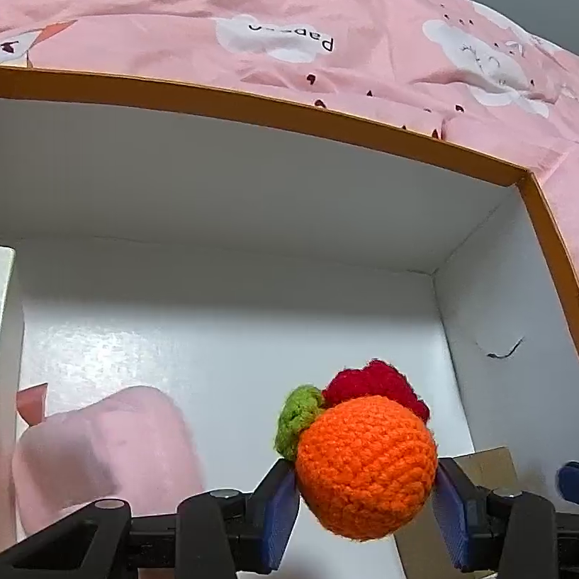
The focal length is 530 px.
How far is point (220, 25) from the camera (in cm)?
51.2
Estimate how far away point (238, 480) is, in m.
0.246
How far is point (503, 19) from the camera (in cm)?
107.4
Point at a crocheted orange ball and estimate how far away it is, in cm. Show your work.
Position in the image: (368, 456)
Edge pixels: (306, 501), (428, 430)
Apparent span = √((428 − 306)² + (501 − 430)²) = 141 px
True span ≈ 3.8 cm
Depth = focal length × true span ÷ apparent span = 530 × 3.8 ÷ 141 = 14.3 cm
